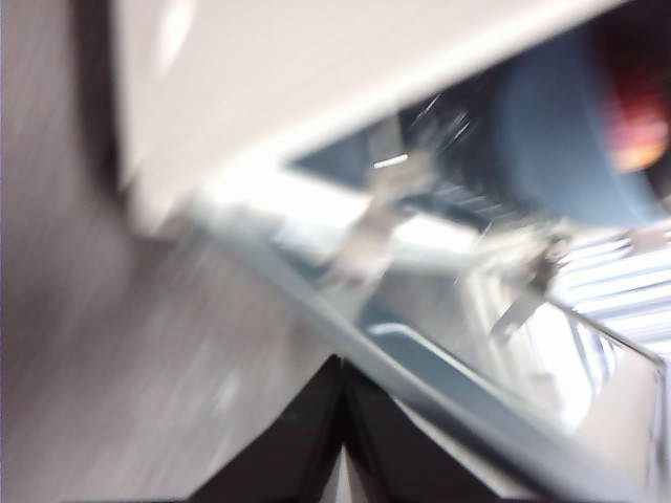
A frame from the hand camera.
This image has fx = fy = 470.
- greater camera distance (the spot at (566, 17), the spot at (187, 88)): spot at (187, 88)
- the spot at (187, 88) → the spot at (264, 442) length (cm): 9
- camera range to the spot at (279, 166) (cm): 16
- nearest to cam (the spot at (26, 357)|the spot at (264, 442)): spot at (264, 442)
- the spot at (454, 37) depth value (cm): 9
